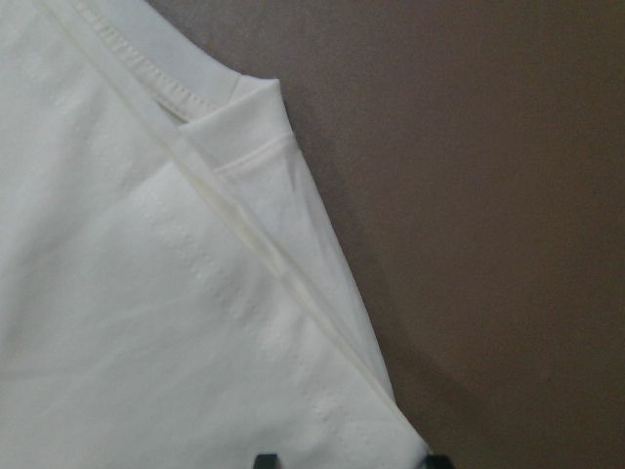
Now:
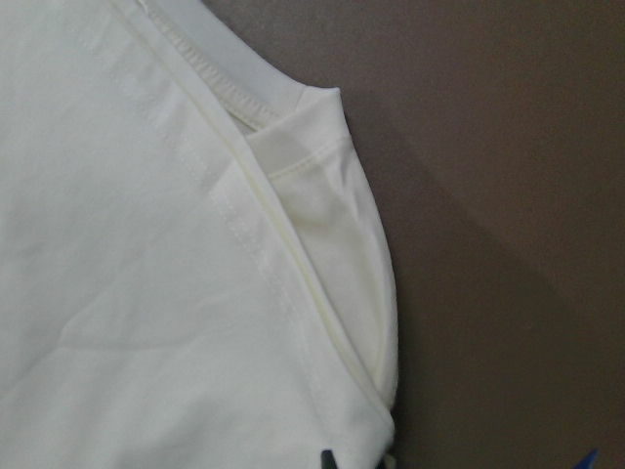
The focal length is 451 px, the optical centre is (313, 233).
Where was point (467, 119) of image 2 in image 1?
[465, 142]
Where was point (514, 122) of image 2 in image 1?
[514, 147]
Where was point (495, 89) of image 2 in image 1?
[493, 111]
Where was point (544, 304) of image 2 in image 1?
[556, 347]
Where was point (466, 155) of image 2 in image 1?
[465, 181]
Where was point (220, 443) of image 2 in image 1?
out of view
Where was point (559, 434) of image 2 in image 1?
out of view
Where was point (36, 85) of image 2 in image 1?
out of view
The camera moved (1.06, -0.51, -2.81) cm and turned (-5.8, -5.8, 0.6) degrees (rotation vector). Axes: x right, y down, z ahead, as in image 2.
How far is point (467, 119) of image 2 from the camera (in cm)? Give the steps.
In image 1: (465, 142)
Lens distortion: small
Without the rotation = (465, 142) rotated by (5.8, 5.8, -0.6) degrees = (522, 86)
Parallax in x = 522 - 467 = 55 px
Pixels from centre = 522 - 313 = 209 px
Depth = (focal length * move right - pixels from centre * move ahead) / parallax = (451 * 1.06 - 209 * (-2.81)) / 55 = (478.06 - (-587.29)) / 55 = 1065.35 / 55 = 19.4 cm
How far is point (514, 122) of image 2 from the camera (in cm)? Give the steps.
In image 1: (514, 147)
Lens distortion: small
Without the rotation = (514, 147) rotated by (5.8, 5.8, -0.6) degrees = (577, 90)
Parallax in x = 577 - 514 = 63 px
Pixels from centre = 577 - 313 = 264 px
Depth = (focal length * move right - pixels from centre * move ahead) / parallax = (451 * 1.06 - 264 * (-2.81)) / 63 = (478.06 - (-741.84)) / 63 = 1219.9 / 63 = 19.4 cm
